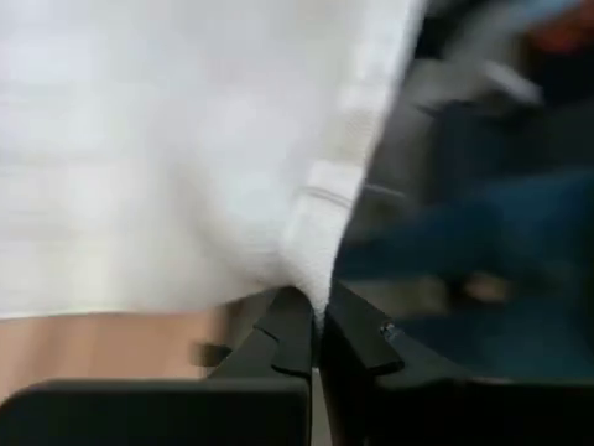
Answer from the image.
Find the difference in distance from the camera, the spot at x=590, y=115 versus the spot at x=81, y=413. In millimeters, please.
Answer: Approximately 1521 millimetres.
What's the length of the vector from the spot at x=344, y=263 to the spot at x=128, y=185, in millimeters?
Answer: Approximately 953 millimetres.
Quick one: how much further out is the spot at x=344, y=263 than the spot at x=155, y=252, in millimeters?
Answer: Approximately 879 millimetres.
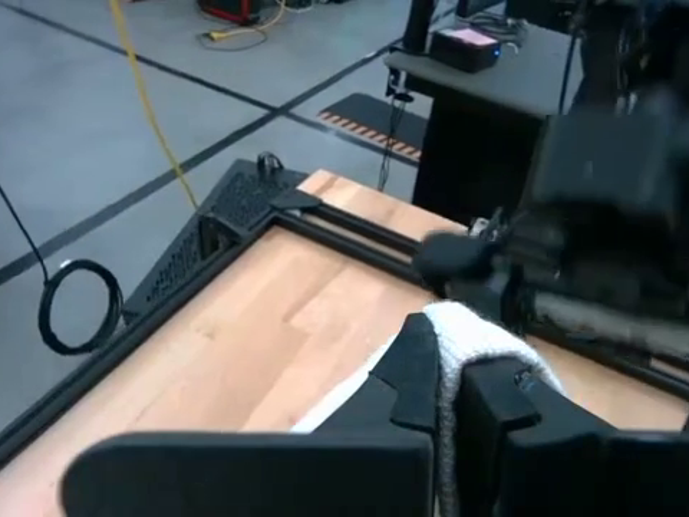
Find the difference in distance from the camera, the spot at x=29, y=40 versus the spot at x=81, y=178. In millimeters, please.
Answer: Approximately 1012 millimetres.
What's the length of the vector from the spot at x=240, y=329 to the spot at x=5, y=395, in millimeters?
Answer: Approximately 1253 millimetres.
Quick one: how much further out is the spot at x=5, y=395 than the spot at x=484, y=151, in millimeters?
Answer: Approximately 448 millimetres.
